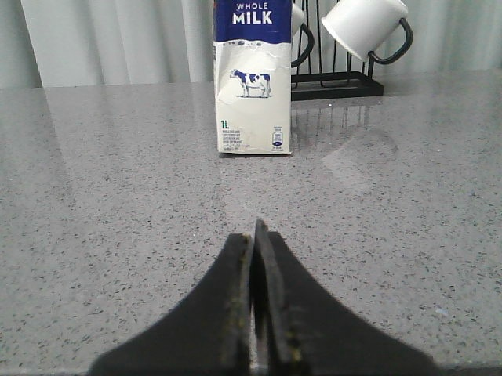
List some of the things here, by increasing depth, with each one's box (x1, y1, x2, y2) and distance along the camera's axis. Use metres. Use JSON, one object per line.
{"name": "milk carton", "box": [213, 0, 292, 154], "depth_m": 0.349}
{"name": "white mug", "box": [322, 0, 413, 64], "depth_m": 0.525}
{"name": "black metal rack", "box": [291, 0, 384, 101], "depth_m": 0.756}

